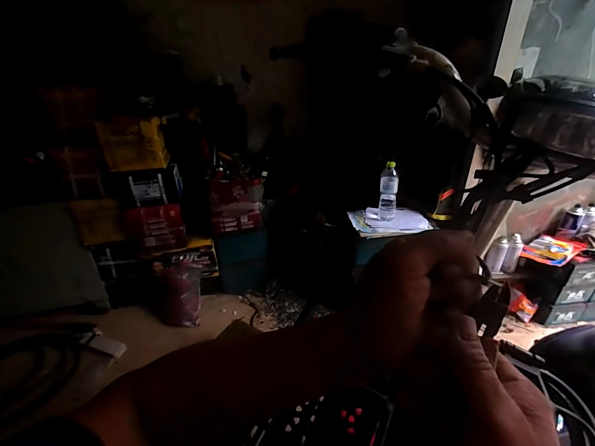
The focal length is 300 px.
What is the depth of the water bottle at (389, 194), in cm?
113.2
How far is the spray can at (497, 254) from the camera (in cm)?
121.5
